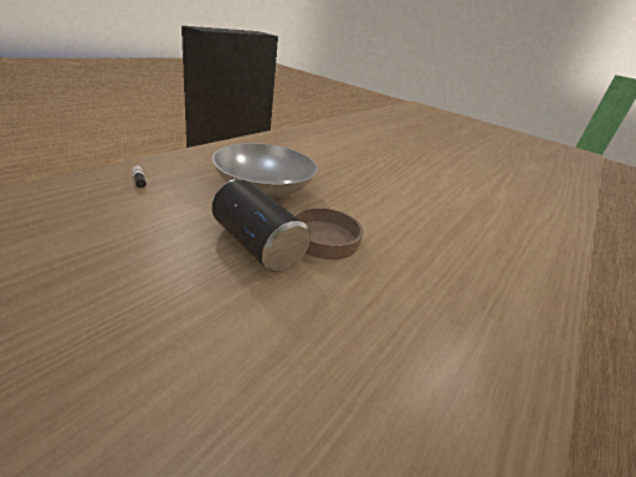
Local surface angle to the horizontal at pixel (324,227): 2 degrees
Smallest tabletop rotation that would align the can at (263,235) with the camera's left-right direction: 49 degrees
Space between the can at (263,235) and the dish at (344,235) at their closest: 0.3in
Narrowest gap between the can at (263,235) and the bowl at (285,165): 0.8in
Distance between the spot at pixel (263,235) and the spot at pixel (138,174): 10.8in
